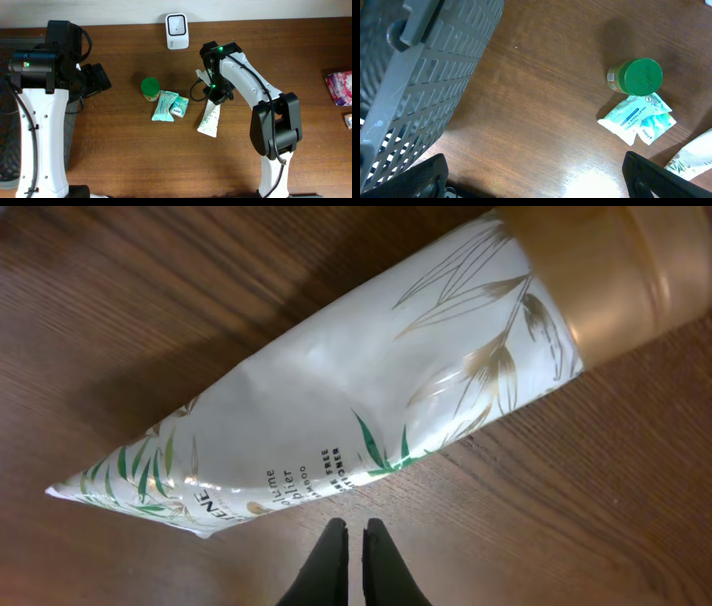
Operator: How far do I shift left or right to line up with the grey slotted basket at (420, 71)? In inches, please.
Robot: left: 4.2
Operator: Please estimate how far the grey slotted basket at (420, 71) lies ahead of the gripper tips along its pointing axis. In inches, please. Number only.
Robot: 3.5
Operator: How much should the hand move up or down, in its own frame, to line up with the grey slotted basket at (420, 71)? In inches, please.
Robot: up: 0.9
